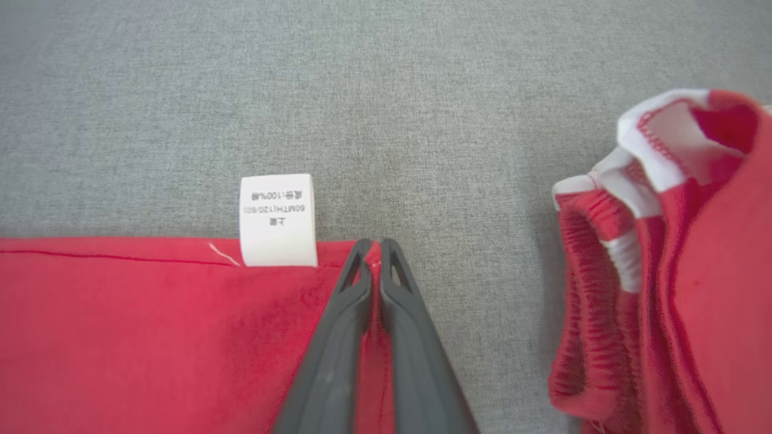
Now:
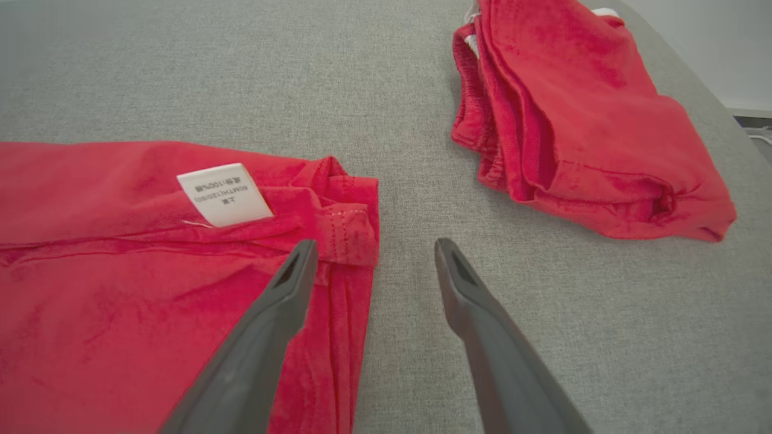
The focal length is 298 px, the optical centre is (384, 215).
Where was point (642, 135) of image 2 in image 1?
out of view
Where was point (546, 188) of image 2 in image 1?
out of view
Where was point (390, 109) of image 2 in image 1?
[441, 293]
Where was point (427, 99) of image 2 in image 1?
[500, 267]
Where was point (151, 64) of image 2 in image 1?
[49, 192]
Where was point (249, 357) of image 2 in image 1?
on the gripper
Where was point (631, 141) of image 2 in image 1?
out of view
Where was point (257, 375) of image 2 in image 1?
on the gripper
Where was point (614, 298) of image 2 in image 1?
out of view
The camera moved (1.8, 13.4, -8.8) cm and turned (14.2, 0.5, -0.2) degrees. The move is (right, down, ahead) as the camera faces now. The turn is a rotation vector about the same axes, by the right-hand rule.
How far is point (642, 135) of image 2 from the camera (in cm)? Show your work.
Same point in image 1: out of view, so can't triangulate
Estimated depth: about 15.7 cm
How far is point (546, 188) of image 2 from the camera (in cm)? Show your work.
Same point in image 1: out of view, so can't triangulate
Estimated depth: about 13.8 cm
